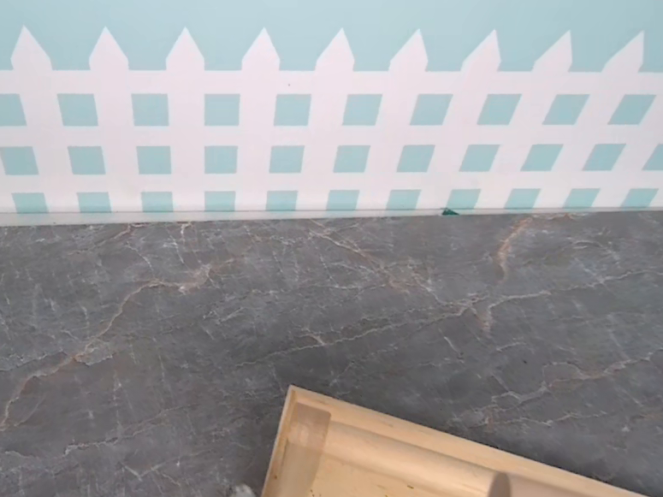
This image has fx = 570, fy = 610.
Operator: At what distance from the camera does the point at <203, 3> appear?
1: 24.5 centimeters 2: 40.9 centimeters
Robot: 2: 40.9 centimeters
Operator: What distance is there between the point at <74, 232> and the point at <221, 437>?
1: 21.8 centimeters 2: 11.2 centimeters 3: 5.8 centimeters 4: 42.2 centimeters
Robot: 1: 21.8 centimeters
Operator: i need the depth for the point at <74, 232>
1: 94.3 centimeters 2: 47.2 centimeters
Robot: 2: 47.2 centimeters
